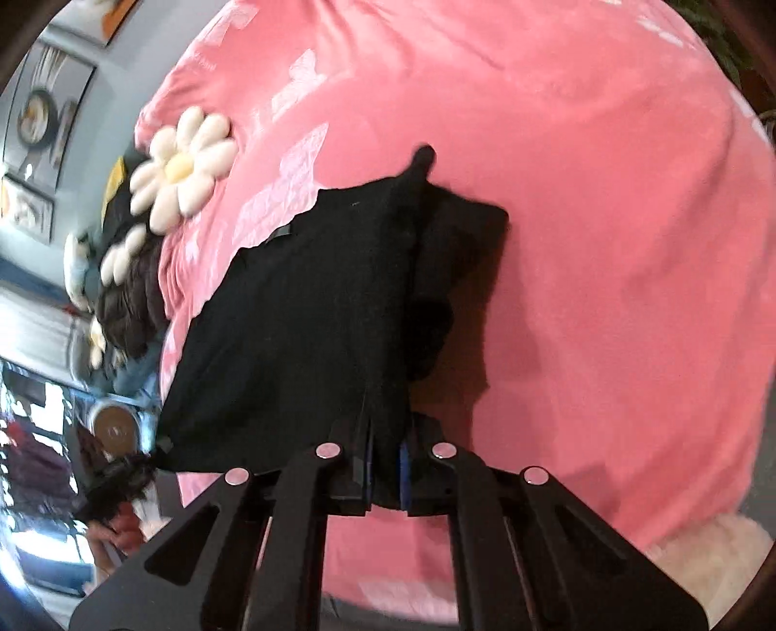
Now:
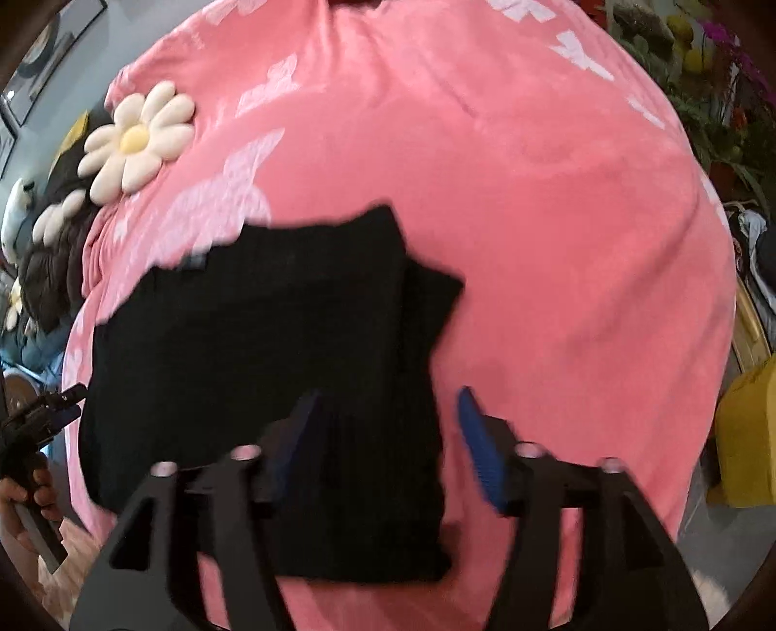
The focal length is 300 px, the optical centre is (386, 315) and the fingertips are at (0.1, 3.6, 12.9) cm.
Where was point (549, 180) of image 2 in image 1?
[587, 117]
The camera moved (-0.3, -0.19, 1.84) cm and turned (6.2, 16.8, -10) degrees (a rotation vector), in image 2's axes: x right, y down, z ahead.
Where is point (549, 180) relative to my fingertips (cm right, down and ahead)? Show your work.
In image 1: (587, 117)
Lens distortion: too large to triangulate
Depth by eye ≈ 21.3 cm
Right of the camera ≈ 14.2 cm
Down from the camera ≈ -11.8 cm
From the fingertips = (right, down, depth) − fingertips = (14.2, -11.8, 21.3) − (0.1, 3.6, 12.9) = (14.1, -15.4, 8.4) cm
Between the fingers? no
